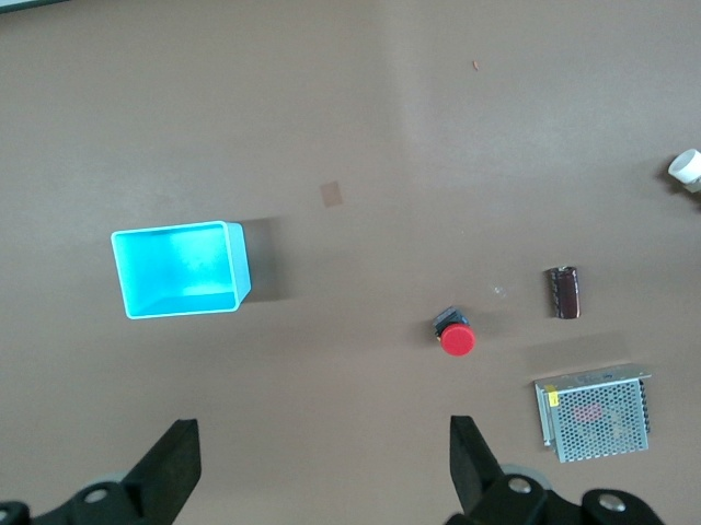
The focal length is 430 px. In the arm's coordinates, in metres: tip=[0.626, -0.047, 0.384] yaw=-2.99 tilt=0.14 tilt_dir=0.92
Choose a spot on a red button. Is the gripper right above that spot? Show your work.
Red button: at (458, 336)
Where the gripper would land: (376, 260)
Error right in the image ~ 0.096 m
Error up in the image ~ -0.075 m
Image right, in the arm's axes = (cos(yaw), sin(yaw)) = (cos(-2.99), sin(-2.99)) = (-0.989, -0.151)
Image up, in the arm's axes = (-sin(yaw), cos(yaw)) = (0.151, -0.989)
Move = error right * image right + error up * image up = 0.096 * (-0.989, -0.151) + (-0.075) * (0.151, -0.989) = (-0.106, 0.060) m
Target = tip + move = (0.626, -0.047) + (-0.106, 0.060) = (0.520, 0.013) m
Distance to move = sqrt((-0.106)**2 + 0.060**2) = 0.122 m
Lined up (within 0.02 m)? 0.122 >= 0.02, so no
